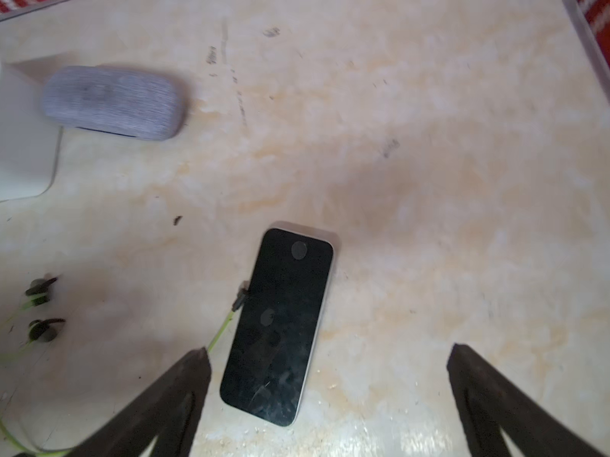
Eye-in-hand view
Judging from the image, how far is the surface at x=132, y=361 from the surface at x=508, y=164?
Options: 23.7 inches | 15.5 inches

15.5 inches

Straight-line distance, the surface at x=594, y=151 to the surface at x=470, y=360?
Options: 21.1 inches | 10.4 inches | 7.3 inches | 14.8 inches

10.4 inches

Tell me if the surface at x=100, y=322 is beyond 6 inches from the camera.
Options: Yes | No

Yes

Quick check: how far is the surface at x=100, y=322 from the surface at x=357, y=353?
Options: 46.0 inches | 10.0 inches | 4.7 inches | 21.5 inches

10.0 inches

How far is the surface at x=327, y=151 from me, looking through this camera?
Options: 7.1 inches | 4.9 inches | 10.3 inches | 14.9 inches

10.3 inches

